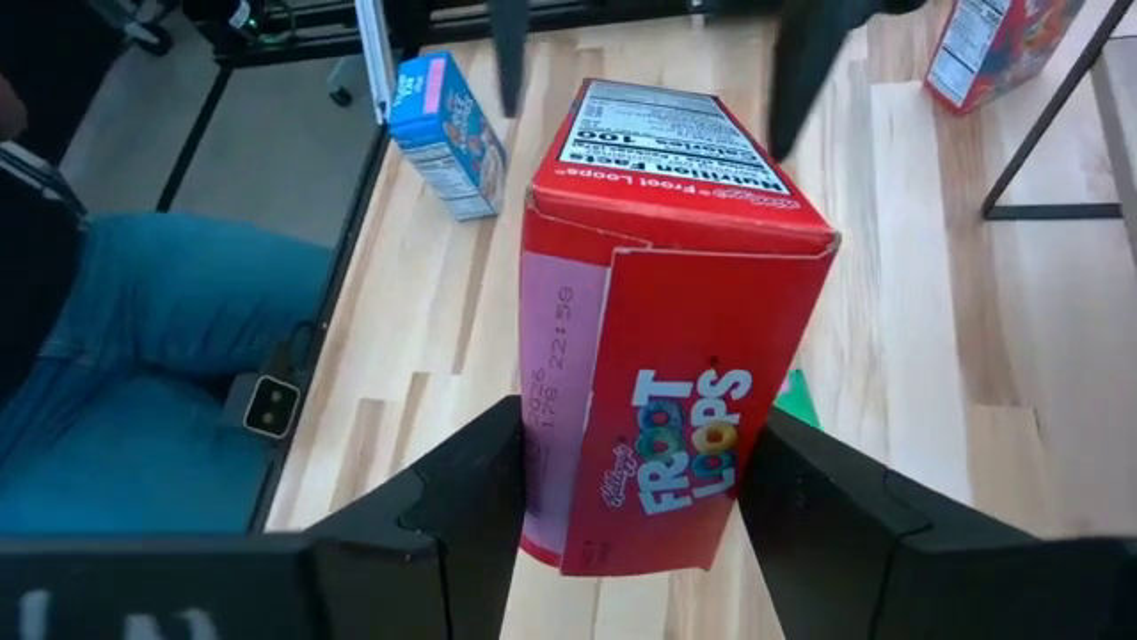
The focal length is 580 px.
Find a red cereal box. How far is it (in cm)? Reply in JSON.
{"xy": [681, 246], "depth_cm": 7.4}
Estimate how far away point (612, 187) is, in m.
0.077
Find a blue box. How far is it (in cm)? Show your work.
Position in the image: (445, 134)
Opposite edges: (404, 65), (488, 213)
Span in pixels = sqrt((488 - 404)^2 + (213 - 65)^2) = 170 px
True span ≈ 13.3 cm
Depth = focal length * true span / span in pixels = 580 * 13.3 / 170 = 45.4 cm
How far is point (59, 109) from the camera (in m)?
2.260
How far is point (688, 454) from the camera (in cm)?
9.3
